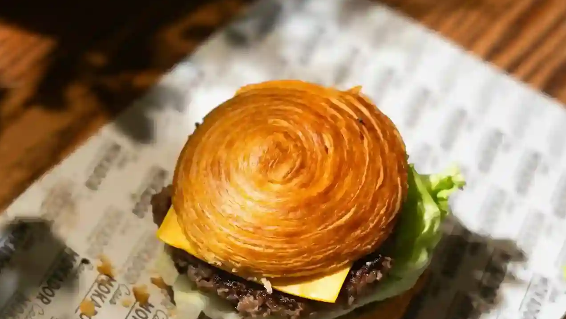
camera-to-green lettuce leaf seen at <418, 230> distance - 62 centimeters
dist the green lettuce leaf seen at <418, 230> to the burger seen at <298, 220> - 6 centimeters
depth to the burger - 59 centimeters
the melted cheese slice distance to camera - 59 centimeters
